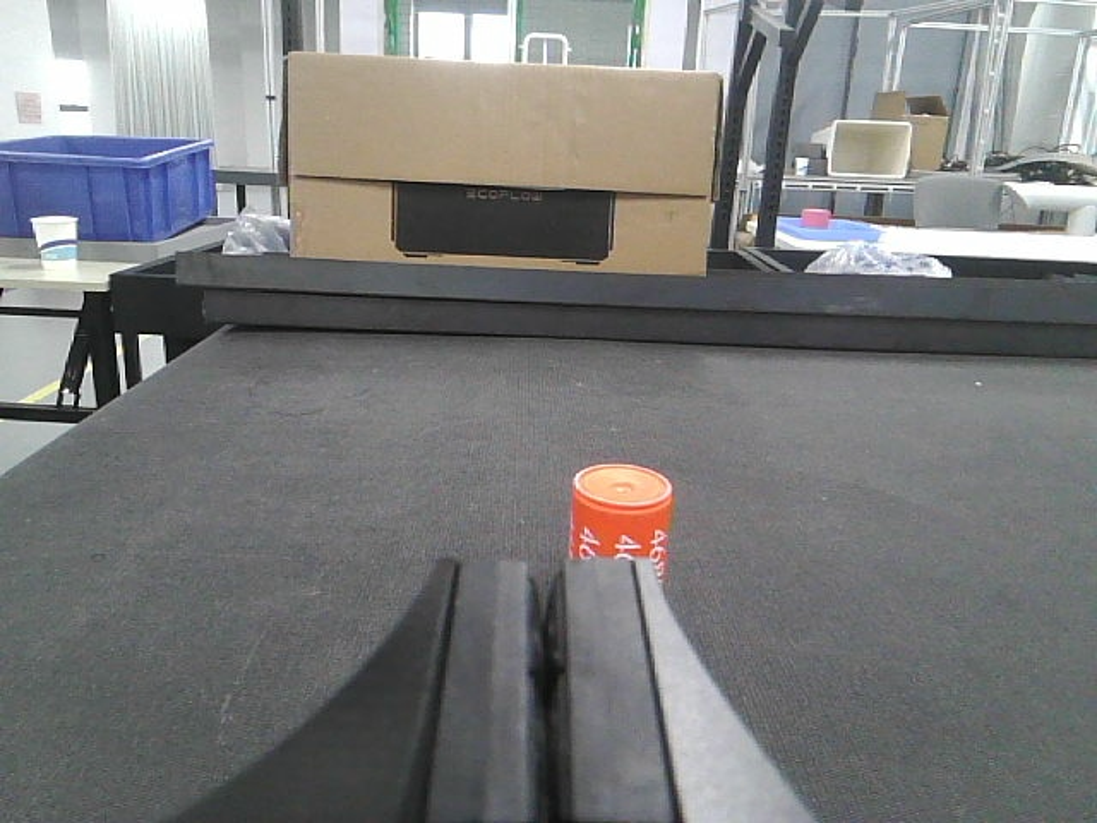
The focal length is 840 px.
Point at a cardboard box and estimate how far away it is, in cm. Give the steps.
Position in the image: (503, 162)
Endpoints: (288, 153), (712, 175)
Span in the image = √((712 - 288)² + (175 - 153)²) = 425 px
True span ≈ 43.9 cm
Depth = focal length × true span / span in the image = 840 × 43.9 / 425 = 86.8 cm
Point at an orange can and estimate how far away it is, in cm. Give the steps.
Position in the image: (621, 520)
Endpoints: (571, 512), (670, 523)
Span in the image = √((670 - 571)² + (523 - 512)²) = 100 px
True span ≈ 4.4 cm
Depth = focal length × true span / span in the image = 840 × 4.4 / 100 = 37.0 cm
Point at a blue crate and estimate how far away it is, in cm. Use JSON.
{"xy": [107, 187], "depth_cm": 129.2}
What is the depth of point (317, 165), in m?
0.863
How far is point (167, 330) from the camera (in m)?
1.163
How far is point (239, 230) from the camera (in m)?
1.271
